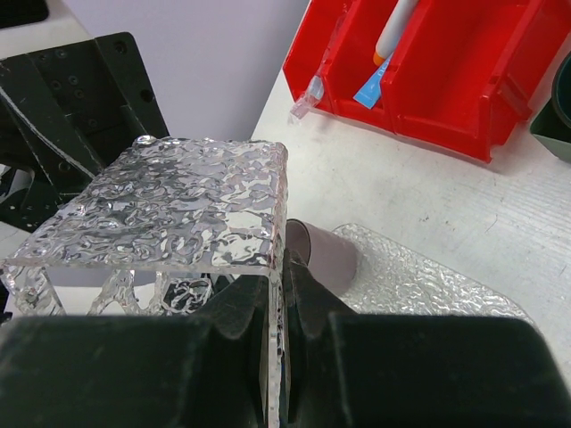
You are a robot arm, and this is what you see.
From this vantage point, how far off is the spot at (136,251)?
100 millimetres.
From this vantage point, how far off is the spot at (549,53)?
312 millimetres.
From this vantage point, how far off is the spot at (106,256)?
98 millimetres.
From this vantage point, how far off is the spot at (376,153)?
470 millimetres.
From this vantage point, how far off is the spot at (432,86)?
396 millimetres.
